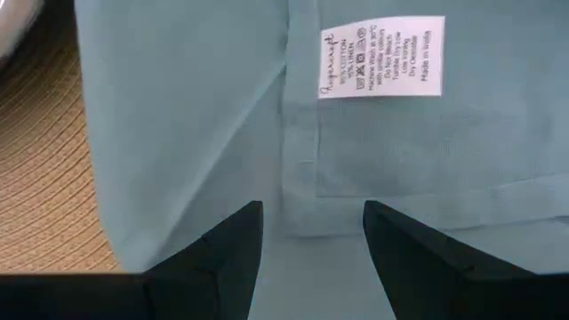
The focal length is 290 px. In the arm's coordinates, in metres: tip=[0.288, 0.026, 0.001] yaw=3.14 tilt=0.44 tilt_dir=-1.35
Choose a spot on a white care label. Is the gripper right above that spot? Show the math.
White care label: pixel (380, 52)
Where the gripper would land: (314, 208)
Error right in the image ≈ 0.027 m
Error up in the image ≈ 0.064 m
Image right, in the arm's axes = (cos(yaw), sin(yaw)) = (cos(3.14), sin(3.14)) = (-1.000, 0.002)
Image up, in the arm's axes = (-sin(yaw), cos(yaw)) = (-0.002, -1.000)
Move = error right · image right + error up · image up = 0.027 · (-1.000, 0.002) + 0.064 · (-0.002, -1.000) = (-0.027, -0.064) m
Goal = tip + move = (0.288, 0.026) + (-0.027, -0.064) = (0.261, -0.038) m
Length of the move = √((-0.027)² + (-0.064)²) = 0.069 m
Lined up (within 0.02 m)? 0.069 ≥ 0.02, so no
